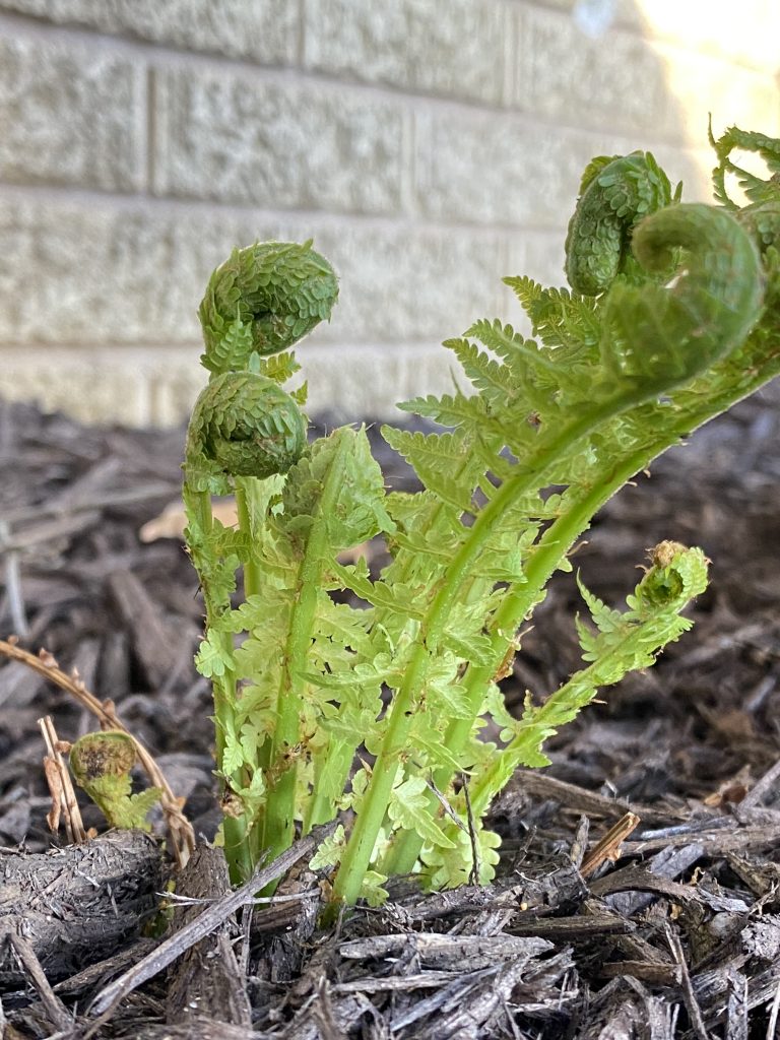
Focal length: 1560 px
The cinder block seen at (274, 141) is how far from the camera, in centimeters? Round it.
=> Roughly 233 cm from the viewpoint.
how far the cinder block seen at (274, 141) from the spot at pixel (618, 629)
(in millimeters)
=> Approximately 1639 mm.
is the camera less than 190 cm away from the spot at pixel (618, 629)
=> Yes.
